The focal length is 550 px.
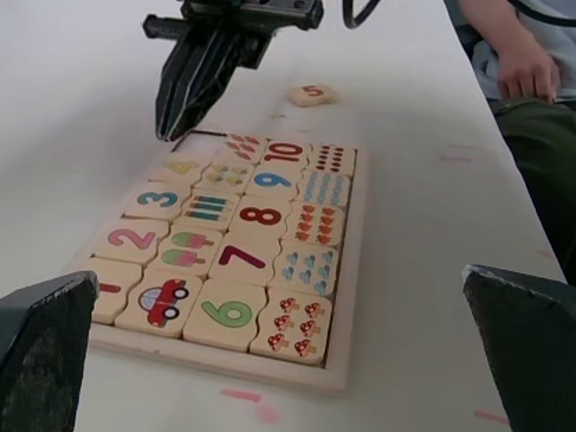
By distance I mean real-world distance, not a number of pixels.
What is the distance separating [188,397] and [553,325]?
13.8 centimetres

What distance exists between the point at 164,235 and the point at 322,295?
0.082 m

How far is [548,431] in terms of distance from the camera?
80 millimetres

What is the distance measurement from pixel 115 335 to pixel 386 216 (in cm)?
15.7

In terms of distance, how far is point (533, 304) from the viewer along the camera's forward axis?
0.276 feet

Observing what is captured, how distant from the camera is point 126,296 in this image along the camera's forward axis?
0.222 m

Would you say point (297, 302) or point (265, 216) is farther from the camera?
point (265, 216)

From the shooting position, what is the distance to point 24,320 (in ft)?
0.217

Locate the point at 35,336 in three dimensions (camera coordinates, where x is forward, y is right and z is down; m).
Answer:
(0.068, -0.033, 0.016)

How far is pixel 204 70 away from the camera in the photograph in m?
0.320

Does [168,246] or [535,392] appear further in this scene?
[168,246]

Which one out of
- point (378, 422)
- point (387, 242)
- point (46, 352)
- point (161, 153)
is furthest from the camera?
point (161, 153)

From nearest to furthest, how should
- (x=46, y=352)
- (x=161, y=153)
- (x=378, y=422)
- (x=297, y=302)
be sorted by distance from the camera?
(x=46, y=352), (x=378, y=422), (x=297, y=302), (x=161, y=153)

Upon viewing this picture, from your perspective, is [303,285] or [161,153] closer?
[303,285]

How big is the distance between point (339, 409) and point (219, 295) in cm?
6.8

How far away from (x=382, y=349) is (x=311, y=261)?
54 mm

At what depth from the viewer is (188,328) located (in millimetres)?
208

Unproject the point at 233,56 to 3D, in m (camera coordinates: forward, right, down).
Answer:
(0.337, -0.034, -0.098)

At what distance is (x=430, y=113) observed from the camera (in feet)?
1.378

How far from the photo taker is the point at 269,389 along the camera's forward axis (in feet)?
0.634

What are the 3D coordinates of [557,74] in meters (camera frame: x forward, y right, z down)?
(0.946, 0.442, -0.233)

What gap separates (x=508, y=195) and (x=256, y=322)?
0.185 m

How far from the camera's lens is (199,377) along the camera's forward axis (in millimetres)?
194
